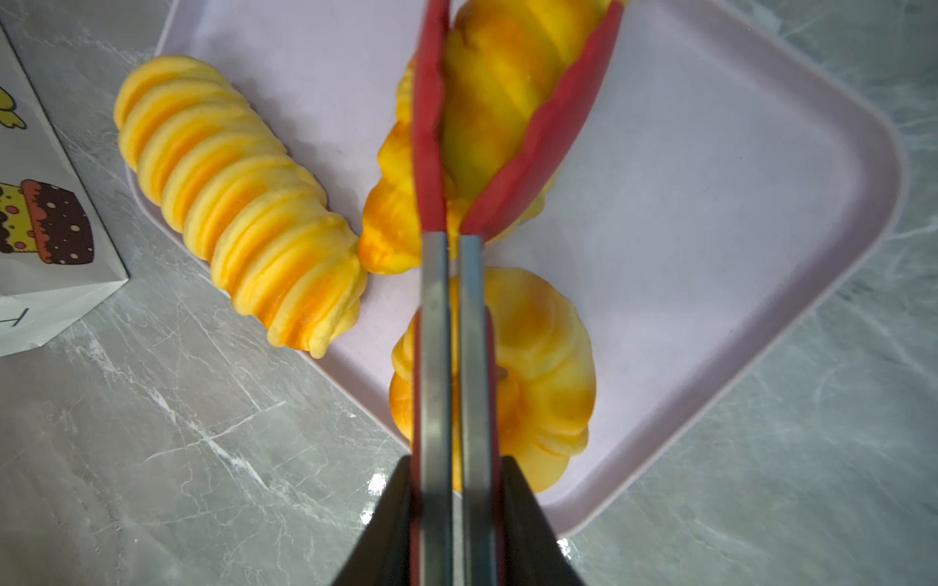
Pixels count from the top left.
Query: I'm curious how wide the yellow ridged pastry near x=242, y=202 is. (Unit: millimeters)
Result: around 61 millimeters
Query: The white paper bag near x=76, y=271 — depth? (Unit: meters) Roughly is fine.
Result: around 0.19 meters
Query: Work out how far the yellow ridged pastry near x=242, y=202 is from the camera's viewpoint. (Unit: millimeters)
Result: around 141 millimeters
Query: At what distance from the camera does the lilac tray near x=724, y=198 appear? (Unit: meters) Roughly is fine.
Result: around 0.13 meters
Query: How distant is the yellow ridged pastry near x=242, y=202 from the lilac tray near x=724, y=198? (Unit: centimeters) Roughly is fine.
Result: around 20 centimeters
